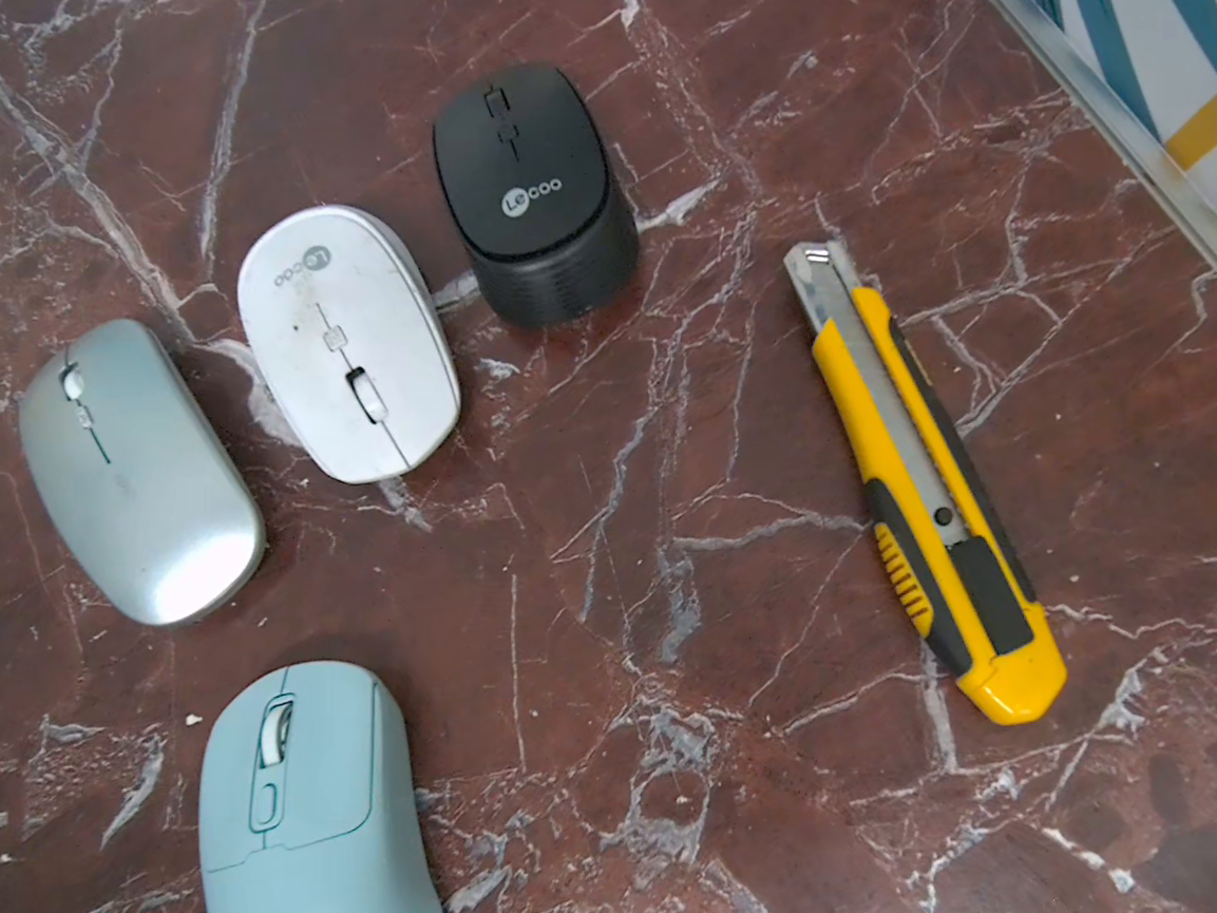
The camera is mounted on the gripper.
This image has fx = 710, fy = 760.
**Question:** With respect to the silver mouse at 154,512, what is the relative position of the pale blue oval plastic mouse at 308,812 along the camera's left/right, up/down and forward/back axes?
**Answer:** Right: 2.7 inches, then down: 3.2 inches, then back: 1.3 inches.

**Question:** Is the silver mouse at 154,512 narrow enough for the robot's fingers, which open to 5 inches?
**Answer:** Yes.

